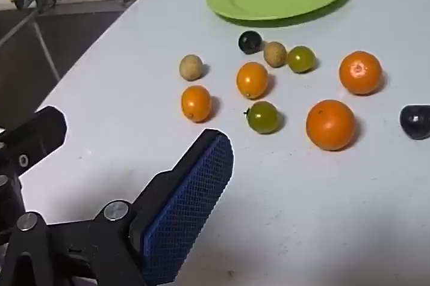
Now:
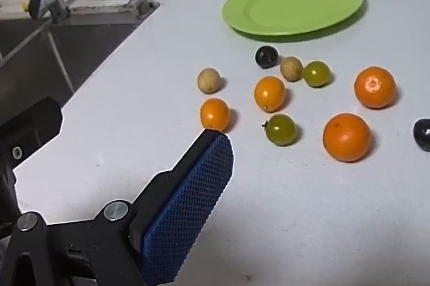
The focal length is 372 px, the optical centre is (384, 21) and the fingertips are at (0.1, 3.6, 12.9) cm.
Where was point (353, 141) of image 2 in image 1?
[338, 128]
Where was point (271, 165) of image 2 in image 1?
[254, 155]
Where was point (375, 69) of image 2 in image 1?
[360, 54]
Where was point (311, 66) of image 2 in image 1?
[295, 52]
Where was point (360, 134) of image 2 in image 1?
[344, 122]
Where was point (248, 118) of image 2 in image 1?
[230, 105]
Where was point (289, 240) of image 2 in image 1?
[274, 234]
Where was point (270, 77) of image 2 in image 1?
[253, 63]
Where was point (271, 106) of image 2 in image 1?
[253, 93]
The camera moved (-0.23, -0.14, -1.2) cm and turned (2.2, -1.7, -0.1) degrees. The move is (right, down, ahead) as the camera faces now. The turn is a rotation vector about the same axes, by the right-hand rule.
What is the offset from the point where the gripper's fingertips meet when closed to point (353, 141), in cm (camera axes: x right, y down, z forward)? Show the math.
Same point in image 1: (338, 128)
Lens distortion: small
Corrected for the turn = (338, 128) rotated by (-2.2, 1.7, 0.1) degrees = (348, 143)
Shift in x = 348 - 353 = -5 px, too small to triangulate
Depth: about 28.4 cm
Right of the camera: about -2.4 cm
Down from the camera: about 9.6 cm
Offset = (right, down, depth) - fingertips = (-2.4, 9.6, 28.4) - (0.1, 3.6, 12.9) = (-2.5, 6.0, 15.5) cm
Between the fingers? no
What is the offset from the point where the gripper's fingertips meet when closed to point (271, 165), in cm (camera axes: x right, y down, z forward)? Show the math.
Same point in image 1: (254, 155)
Lens distortion: too large to triangulate
Depth: about 29.0 cm
Right of the camera: about -9.6 cm
Down from the camera: about 12.4 cm
Offset = (right, down, depth) - fingertips = (-9.6, 12.4, 29.0) - (0.1, 3.6, 12.9) = (-9.7, 8.8, 16.1) cm
Between the fingers? no
